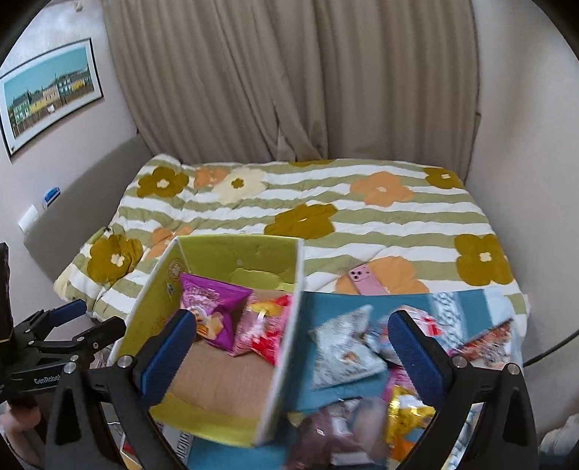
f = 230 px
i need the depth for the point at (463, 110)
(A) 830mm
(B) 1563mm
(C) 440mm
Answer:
(A)
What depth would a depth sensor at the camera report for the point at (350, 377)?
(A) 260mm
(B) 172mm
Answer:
(A)
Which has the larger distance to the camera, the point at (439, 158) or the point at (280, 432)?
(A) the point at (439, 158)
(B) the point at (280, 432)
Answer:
(A)
